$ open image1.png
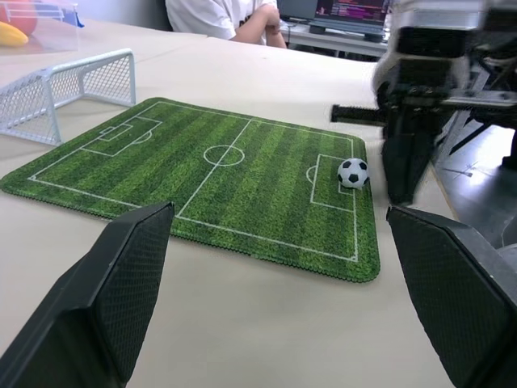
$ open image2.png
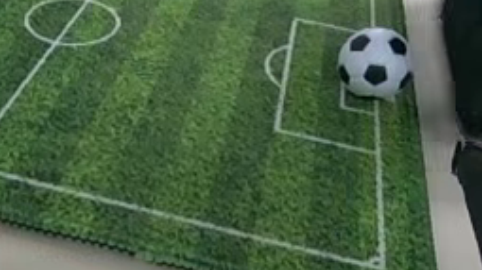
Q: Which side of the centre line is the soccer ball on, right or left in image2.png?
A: right
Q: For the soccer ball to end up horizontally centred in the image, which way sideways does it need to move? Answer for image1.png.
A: left
